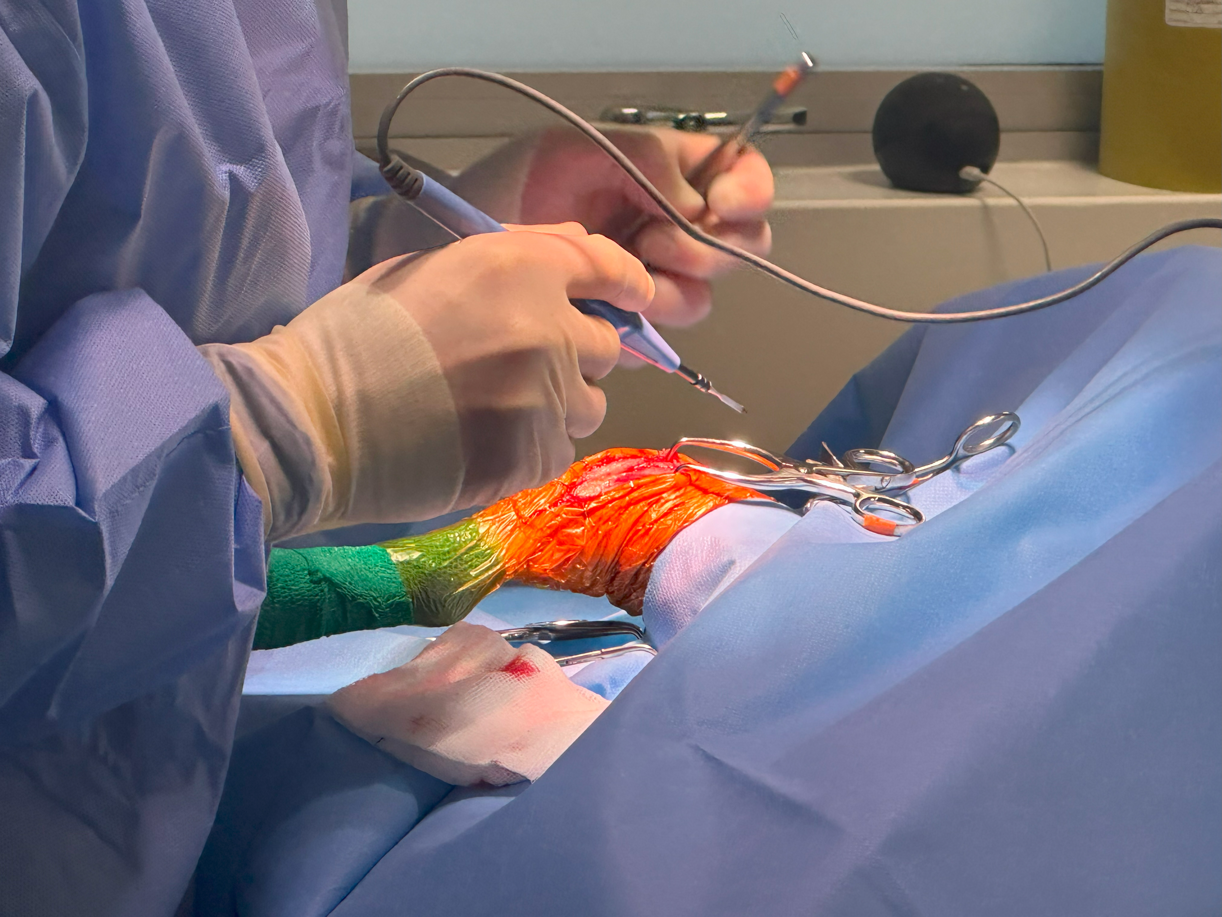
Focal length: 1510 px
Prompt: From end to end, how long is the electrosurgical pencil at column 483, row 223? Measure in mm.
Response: 169 millimeters

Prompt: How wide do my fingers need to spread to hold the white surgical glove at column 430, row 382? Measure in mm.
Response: 105 millimeters

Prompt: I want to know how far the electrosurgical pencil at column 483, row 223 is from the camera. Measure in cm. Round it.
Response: 60 centimeters

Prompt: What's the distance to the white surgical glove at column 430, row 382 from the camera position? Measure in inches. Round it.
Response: 24 inches

